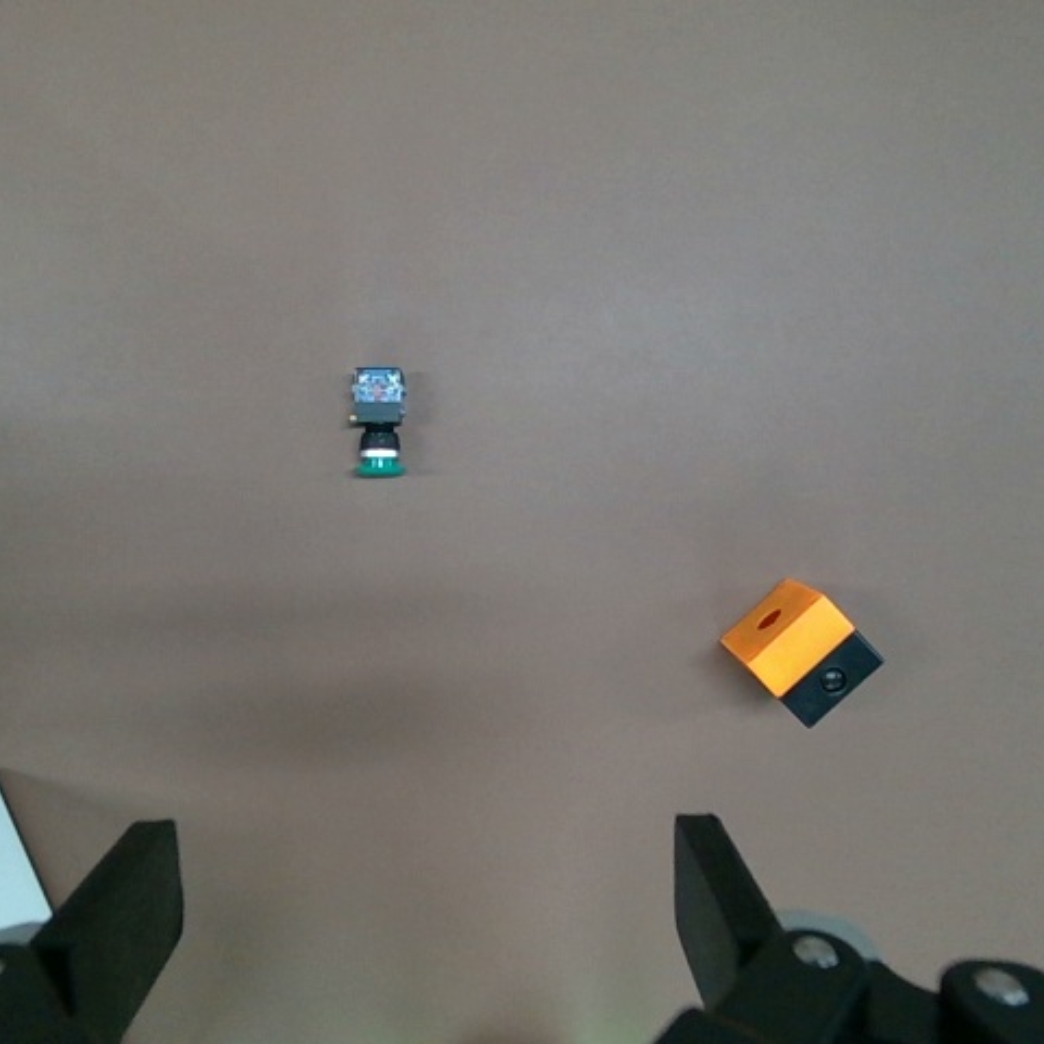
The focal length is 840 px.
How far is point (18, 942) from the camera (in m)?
0.110
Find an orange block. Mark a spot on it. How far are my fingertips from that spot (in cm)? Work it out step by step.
Where the fingertips would meet: pixel (427, 831), depth ≈ 16.4 cm
Orange block: pixel (790, 631), depth ≈ 57.5 cm
Ahead = object depth − fingertip depth = 57.5 − 16.4 = 41.1 cm
Right of the fingertips ≈ 22.1 cm
Down from the fingertips ≈ 1.3 cm
Straight-line distance = √(ahead² + right² + down²) = √(41.1² + 22.1² + 1.3²) = 46.7 cm
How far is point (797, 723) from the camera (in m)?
0.658
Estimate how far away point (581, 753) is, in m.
0.663
